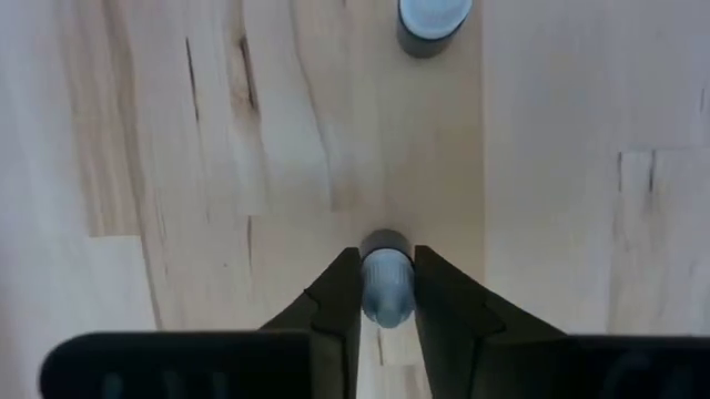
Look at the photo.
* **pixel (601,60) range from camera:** 113 mm
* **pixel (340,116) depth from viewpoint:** 123 mm
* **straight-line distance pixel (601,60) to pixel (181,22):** 139 mm
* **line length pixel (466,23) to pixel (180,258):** 132 mm
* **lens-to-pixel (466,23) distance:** 115 mm
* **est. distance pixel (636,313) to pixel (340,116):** 125 mm
